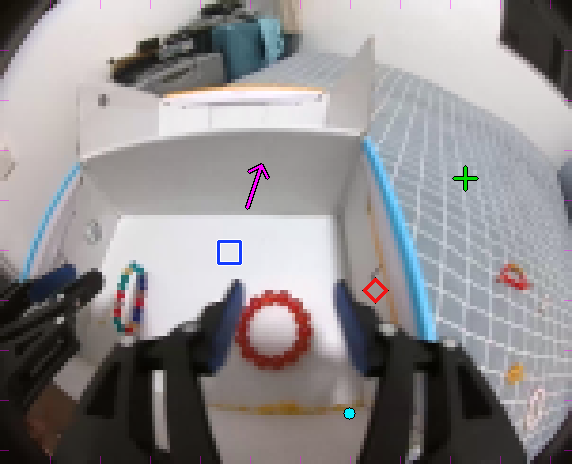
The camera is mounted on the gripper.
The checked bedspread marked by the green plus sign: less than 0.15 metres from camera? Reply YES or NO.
NO.

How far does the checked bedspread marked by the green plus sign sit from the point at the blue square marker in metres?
About 0.478 metres.

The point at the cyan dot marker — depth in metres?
Somewhere near 0.140 metres.

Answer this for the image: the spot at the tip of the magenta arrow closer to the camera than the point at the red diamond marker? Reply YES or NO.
NO.

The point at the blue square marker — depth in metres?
About 0.236 metres from the camera.

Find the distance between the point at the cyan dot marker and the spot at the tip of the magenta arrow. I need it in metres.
approx 0.246 metres

